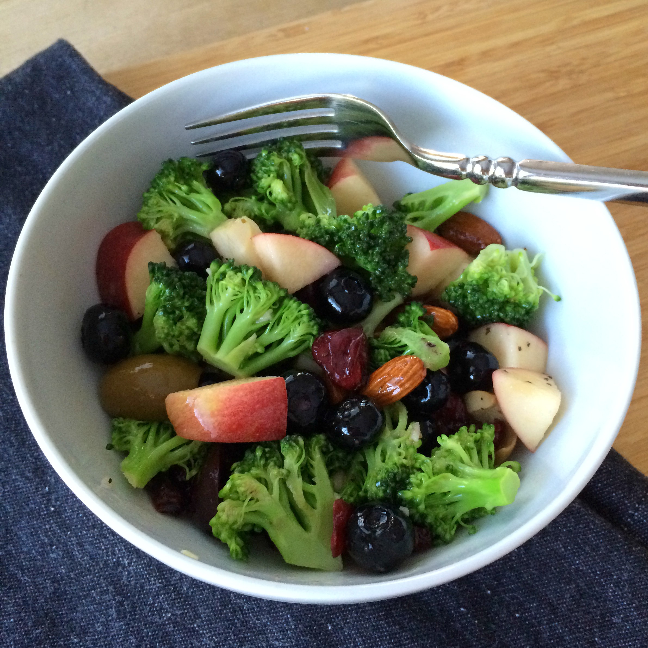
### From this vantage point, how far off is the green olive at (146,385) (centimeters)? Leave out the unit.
21.6

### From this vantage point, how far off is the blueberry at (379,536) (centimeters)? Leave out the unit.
19.6

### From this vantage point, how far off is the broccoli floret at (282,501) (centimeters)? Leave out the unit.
20.8

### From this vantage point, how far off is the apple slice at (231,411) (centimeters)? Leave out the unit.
20.8

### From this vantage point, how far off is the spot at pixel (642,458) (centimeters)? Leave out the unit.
24.5

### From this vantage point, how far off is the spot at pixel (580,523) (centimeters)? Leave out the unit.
23.0

